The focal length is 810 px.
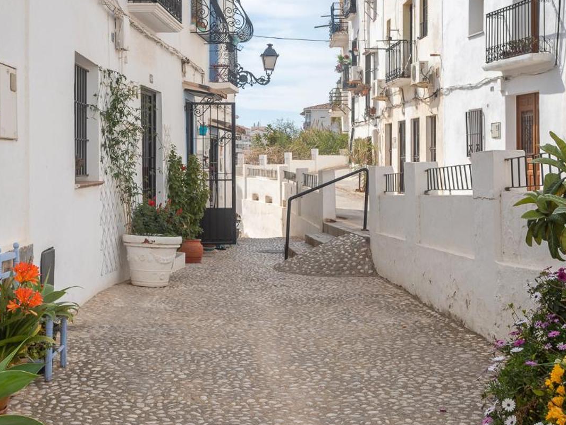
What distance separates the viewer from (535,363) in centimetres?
437

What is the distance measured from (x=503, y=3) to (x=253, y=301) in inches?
384

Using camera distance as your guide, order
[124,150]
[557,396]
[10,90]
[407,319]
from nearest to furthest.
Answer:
[557,396] → [10,90] → [407,319] → [124,150]

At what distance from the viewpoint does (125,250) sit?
10.2 meters

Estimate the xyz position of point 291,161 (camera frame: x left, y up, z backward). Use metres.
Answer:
(-0.28, 1.72, -27.49)

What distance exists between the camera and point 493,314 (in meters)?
6.99

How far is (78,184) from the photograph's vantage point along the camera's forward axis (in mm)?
8297

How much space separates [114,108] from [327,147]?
110 feet

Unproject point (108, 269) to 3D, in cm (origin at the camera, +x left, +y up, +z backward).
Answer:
(206, -68, -942)

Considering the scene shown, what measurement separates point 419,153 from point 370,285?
11.3 meters

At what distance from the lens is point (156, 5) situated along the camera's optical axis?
33.1 feet

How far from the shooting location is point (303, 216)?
16.4 m

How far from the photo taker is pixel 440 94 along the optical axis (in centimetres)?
1927

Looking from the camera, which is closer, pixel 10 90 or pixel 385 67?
pixel 10 90

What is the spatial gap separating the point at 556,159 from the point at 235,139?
10098mm

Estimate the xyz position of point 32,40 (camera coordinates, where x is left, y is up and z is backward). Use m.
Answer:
(2.08, 1.43, -6.59)

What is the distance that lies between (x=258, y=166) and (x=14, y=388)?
78.0 feet

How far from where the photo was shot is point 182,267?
1165cm

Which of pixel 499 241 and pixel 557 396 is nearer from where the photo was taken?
pixel 557 396

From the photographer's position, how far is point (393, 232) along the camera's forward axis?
33.9ft

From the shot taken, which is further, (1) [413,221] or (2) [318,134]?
(2) [318,134]

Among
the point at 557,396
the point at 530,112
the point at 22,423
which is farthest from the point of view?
the point at 530,112

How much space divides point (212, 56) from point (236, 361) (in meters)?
11.4
